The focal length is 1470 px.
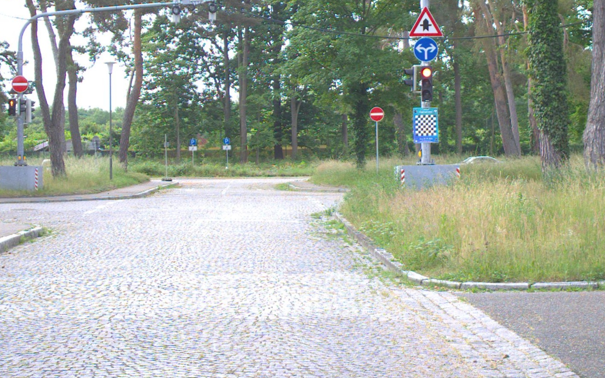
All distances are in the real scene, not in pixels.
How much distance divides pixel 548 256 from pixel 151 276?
15.7ft

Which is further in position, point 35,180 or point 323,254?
point 35,180

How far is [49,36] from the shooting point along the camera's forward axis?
59572 mm

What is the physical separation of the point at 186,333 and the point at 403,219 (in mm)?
13070

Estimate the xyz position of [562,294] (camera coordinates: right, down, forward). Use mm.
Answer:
(2793, 1126, 15836)

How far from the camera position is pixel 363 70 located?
63.4m

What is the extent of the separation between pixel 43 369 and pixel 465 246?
383 inches

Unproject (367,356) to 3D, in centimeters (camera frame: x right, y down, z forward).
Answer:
(49, 123, 1097)

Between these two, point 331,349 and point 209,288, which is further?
point 209,288

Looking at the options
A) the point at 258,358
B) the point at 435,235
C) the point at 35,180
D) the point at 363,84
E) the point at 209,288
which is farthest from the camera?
the point at 363,84

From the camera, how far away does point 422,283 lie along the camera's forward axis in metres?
17.7

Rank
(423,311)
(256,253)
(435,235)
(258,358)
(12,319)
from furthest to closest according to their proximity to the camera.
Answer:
(256,253), (435,235), (423,311), (12,319), (258,358)

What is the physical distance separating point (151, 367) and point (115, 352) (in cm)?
90

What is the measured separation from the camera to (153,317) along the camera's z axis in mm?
13168

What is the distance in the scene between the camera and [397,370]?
1047cm

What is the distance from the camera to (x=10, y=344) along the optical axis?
11.6 metres

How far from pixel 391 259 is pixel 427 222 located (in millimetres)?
1757

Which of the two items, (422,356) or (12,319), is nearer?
(422,356)

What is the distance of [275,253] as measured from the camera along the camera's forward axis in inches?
862

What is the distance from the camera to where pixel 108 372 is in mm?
9855

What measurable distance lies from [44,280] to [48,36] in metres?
42.9

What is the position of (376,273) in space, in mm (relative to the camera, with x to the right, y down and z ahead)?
(958, 1092, 19193)

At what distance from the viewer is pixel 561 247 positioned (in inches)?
686
